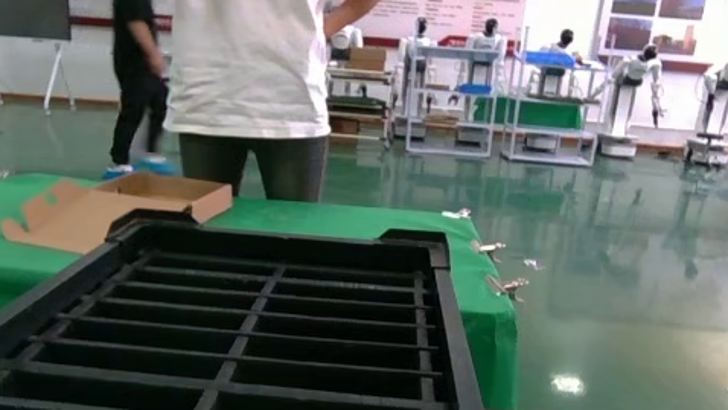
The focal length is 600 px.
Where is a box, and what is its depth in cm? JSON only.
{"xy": [70, 218], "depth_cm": 110.4}
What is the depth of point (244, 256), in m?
0.616
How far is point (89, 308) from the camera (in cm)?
48.6
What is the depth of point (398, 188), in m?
4.632
